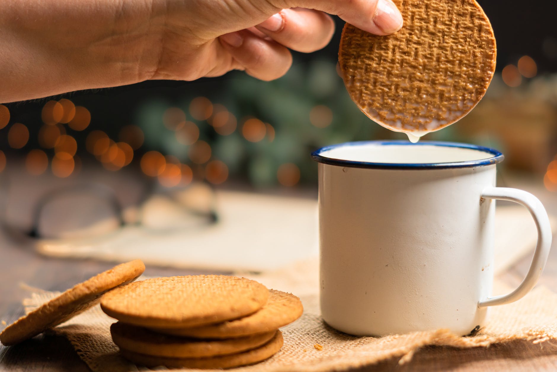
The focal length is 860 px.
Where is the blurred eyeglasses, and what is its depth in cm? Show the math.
Location: (112, 218)
Edge pixels: (34, 216), (214, 206)
Size in the image = sqrt((214 - 34)**2 + (216 - 206)**2) = 180 px
Actual size ~ 15.0 cm
Distance from the camera = focal length * actual size / size in the image = 860 * 15.0 / 180 = 71.7 cm
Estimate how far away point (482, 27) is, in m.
0.402
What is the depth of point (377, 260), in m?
0.390
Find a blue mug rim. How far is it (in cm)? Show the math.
Location: (408, 166)
Edge pixels: (311, 156), (503, 156)
Size in the image = 503 - 311 = 192 px
Actual size ~ 8.6 cm
Distance from the camera = focal length * actual size / size in the image = 860 * 8.6 / 192 = 38.5 cm
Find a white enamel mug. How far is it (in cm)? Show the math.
Location: (414, 236)
Edge pixels: (320, 236), (551, 238)
Size in the image = sqrt((551 - 320)**2 + (238 - 236)**2) = 231 px
Actual size ~ 10.4 cm
Distance from the camera = focal length * actual size / size in the image = 860 * 10.4 / 231 = 38.7 cm
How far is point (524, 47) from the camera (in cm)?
92.9
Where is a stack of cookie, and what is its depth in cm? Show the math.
Location: (199, 320)
Edge pixels: (107, 314), (299, 315)
Size in the image = sqrt((299 - 107)**2 + (315 - 314)**2) = 192 px
Actual size ~ 8.0 cm
Distance from the camera = focal length * actual size / size in the image = 860 * 8.0 / 192 = 35.8 cm
